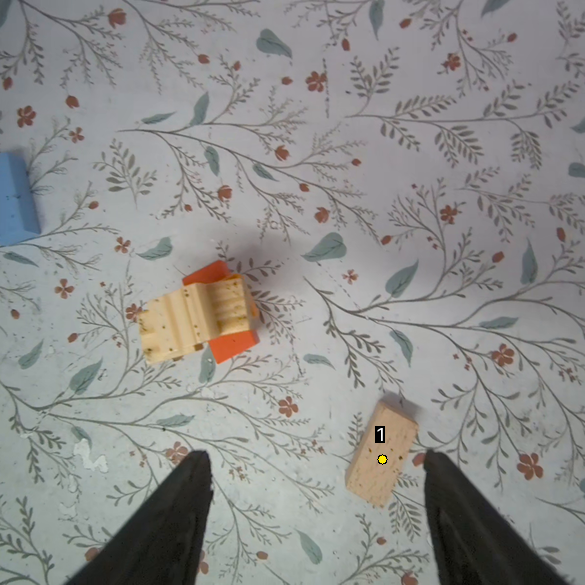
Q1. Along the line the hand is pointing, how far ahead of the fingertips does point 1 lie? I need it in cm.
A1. 8.9

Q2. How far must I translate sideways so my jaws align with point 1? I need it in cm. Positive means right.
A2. 4.7

